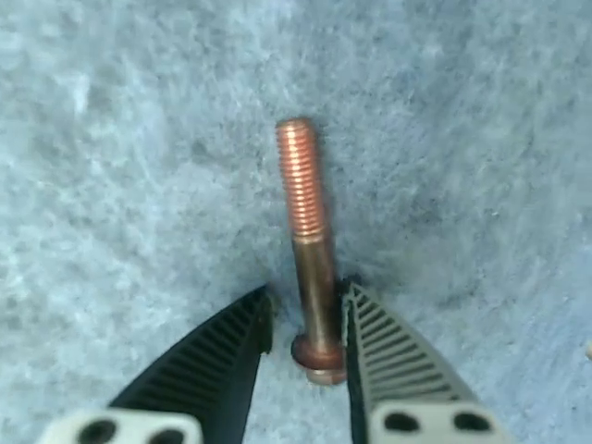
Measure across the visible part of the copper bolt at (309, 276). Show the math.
Actual size ≈ 7.2 cm
Edge pixels: (294, 119), (320, 382)
Size in the image = √((320 - 294)² + (382 - 119)²) = 264 px
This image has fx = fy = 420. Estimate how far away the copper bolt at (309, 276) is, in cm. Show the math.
Distance = focal length · actual size / size in the image = 420 · 7.2 / 264 = 11.5 cm
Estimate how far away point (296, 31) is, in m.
0.09
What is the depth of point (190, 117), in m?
0.09
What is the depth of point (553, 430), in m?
0.21
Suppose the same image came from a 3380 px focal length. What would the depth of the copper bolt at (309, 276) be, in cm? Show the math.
Distance = focal length · actual size / size in the image = 3380 · 7.2 / 264 = 92.2 cm
